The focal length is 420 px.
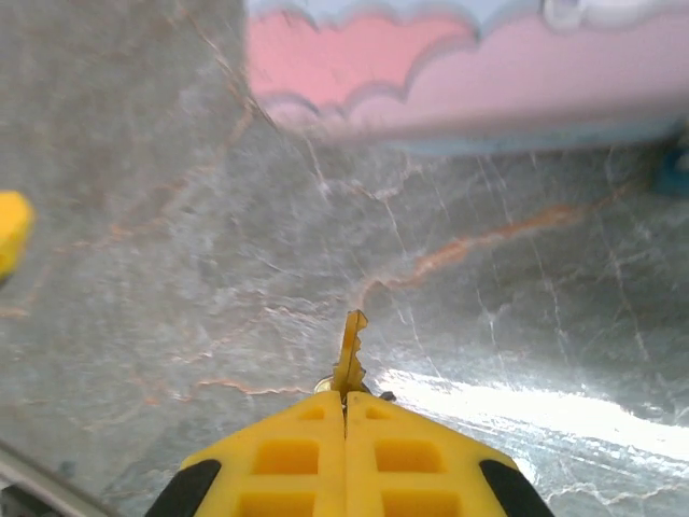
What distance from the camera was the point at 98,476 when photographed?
0.936 ft

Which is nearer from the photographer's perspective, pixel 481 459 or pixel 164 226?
pixel 481 459

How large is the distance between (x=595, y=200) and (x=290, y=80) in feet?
0.305

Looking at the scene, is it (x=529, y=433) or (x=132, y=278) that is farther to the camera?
(x=132, y=278)

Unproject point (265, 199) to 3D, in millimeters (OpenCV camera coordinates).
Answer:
(-36, -24, 184)

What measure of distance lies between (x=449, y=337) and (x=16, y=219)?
199 millimetres

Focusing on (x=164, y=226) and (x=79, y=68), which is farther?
(x=79, y=68)

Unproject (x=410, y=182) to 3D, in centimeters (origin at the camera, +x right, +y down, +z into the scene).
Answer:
(2.2, -2.5, 14.8)

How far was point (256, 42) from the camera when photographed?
0.082m

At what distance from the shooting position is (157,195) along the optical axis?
222 millimetres

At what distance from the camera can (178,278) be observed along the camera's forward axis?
22.0cm

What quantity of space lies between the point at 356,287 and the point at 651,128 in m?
0.104

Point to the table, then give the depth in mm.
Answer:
(162,215), 222 mm

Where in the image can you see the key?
(349, 350)

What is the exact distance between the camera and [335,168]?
16.3 centimetres

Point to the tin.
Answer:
[431, 65]

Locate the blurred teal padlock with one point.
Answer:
[676,172]

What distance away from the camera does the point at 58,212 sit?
0.279 meters

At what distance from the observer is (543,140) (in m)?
0.125

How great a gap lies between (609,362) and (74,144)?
300 mm

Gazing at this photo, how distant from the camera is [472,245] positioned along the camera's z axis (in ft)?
0.456
